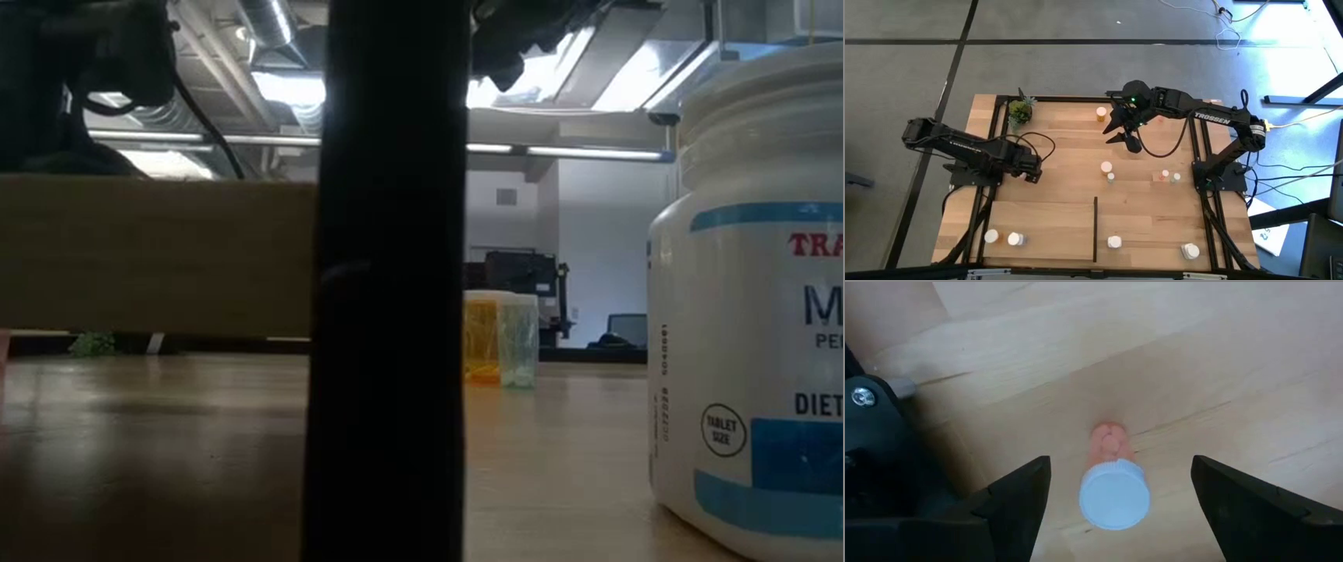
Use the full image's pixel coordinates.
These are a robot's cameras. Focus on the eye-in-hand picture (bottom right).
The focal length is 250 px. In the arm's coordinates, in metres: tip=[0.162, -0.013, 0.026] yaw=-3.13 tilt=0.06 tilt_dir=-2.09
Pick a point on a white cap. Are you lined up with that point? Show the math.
White cap: pixel (1112, 494)
Where the gripper would land: (1119, 467)
Gap right in the picture ≈ -0.005 m
Gap up in the picture ≈ -0.001 m
Picture right, in the arm's axes = (cos(yaw), sin(yaw)) = (cos(-3.13), sin(-3.13)) = (-1.000, -0.012)
Picture up, in the arm's axes = (-sin(yaw), cos(yaw)) = (0.012, -1.000)
Move = gap right × picture right + gap up × picture up = -0.005 × (-1.000, -0.012) + (-0.001) × (0.012, -1.000) = (0.005, 0.001) m
New position = tip + move = (0.162, -0.013) + (0.005, 0.001) = (0.167, -0.012) m
Distance to move = √(0.005² + 0.001²) = 0.005 m
Lined up (within 0.02 m)? 0.005 < 0.02, so yes
